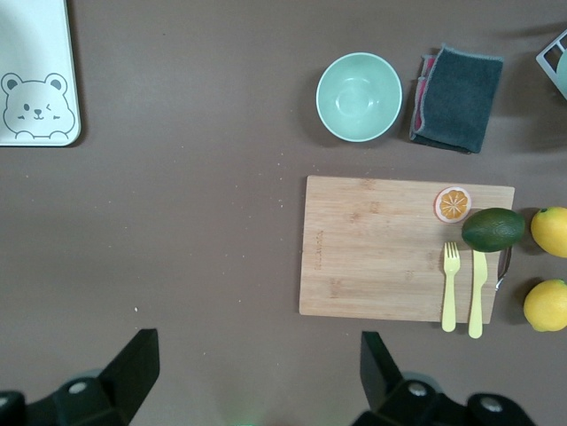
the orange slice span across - 56 millimeters
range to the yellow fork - 551 millimeters
